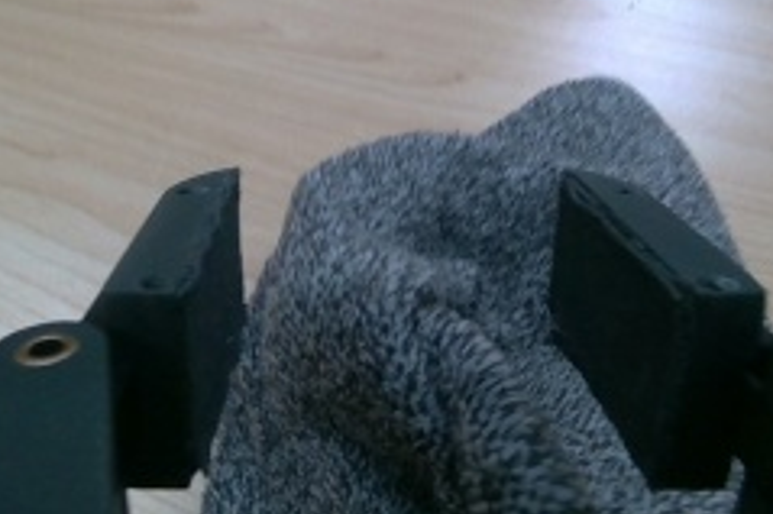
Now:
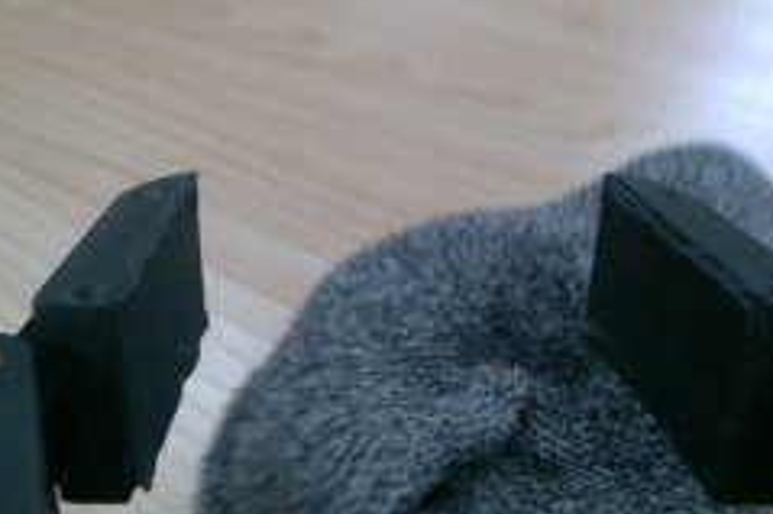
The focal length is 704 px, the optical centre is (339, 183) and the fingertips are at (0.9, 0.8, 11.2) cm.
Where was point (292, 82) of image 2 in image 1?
[167, 49]
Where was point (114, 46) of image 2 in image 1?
out of view
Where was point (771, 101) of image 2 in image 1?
[594, 45]
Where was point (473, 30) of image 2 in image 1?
out of view
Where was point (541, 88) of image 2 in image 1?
[396, 43]
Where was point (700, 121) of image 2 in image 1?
[534, 64]
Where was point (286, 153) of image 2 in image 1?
[165, 115]
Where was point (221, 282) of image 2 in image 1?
[113, 238]
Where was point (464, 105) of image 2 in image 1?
[327, 61]
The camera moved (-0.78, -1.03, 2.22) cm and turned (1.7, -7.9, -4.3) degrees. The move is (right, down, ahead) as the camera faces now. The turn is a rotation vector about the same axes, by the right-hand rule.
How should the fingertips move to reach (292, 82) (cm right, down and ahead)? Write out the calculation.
Same point in image 1: (167, 49)
Lens distortion: small
Corrected for the turn = (167, 49) rotated by (-1.7, 7.9, 4.3) degrees = (277, 65)
Shift in y = 65 - 82 = -17 px
Pixels from centre = 65 - 183 = -118 px
Depth = (focal length * move down - pixels from centre * move ahead) / shift = (704 * (-1.03) - (-118) * 2.22) / (-17) = (-725.12 - (-261.96)) / (-17) = -463.16 / (-17) = 27.2 cm
Right of the camera = (x - centre x) * depth / focal length = (292 - 339) * 27.2 / 704 = -1.8 cm
Down from the camera = (y - centre y) * depth / focal length = (82 - 183) * 27.2 / 704 = -3.9 cm
From the fingertips = (right, down, depth) - fingertips = (-1.8, -3.9, 27.2) - (0.9, 0.8, 11.2) = (-2.7, -4.7, 16.0) cm
Between the fingers? no
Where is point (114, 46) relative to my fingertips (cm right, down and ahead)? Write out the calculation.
Same point in image 1: out of view, so can't triangulate
Estimated depth ~ 29.1 cm
Right of the camera = (x - centre x) * depth / focal length = (114 - 339) * 29.1 / 704 = -9.3 cm
Down from the camera = (y - centre y) * depth / focal length = (46 - 183) * 29.1 / 704 = -5.7 cm
From the fingertips = (right, down, depth) - fingertips = (-9.3, -5.7, 29.1) - (0.9, 0.8, 11.2) = (-10.2, -6.5, 17.9) cm
Between the fingers? no
